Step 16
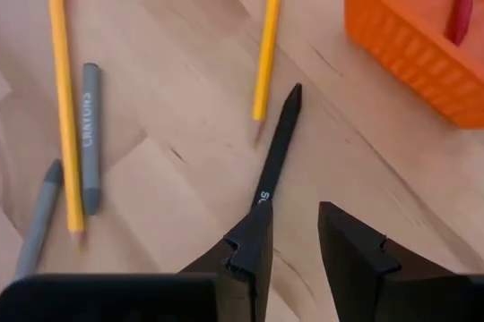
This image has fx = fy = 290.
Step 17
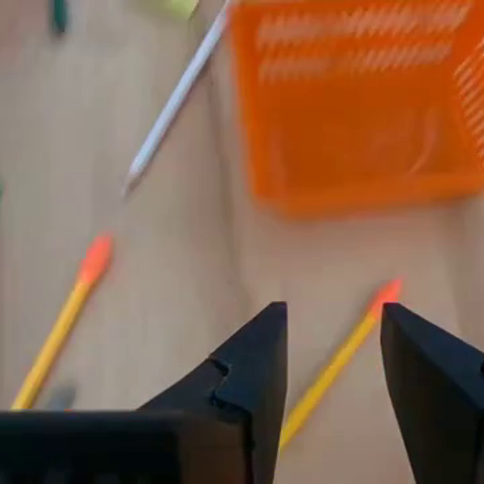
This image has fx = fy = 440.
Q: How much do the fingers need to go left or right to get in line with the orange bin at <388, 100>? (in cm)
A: right 5
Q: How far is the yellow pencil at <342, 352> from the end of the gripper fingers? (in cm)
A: 12
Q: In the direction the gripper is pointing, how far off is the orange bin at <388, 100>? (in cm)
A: 19
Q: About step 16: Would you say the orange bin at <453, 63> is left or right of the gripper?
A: right
